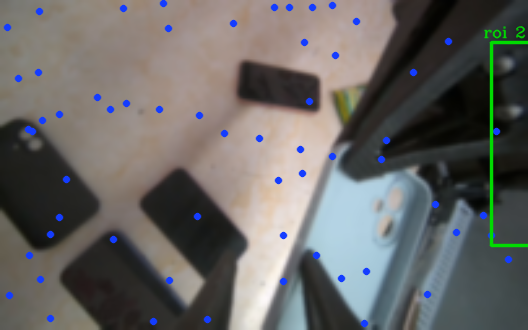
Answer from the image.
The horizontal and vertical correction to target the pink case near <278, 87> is 0.025 meters to the right and 0.046 meters up.
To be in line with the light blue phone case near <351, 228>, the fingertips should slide 0.049 meters to the right.
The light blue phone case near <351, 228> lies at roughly 0.106 meters from the camera.
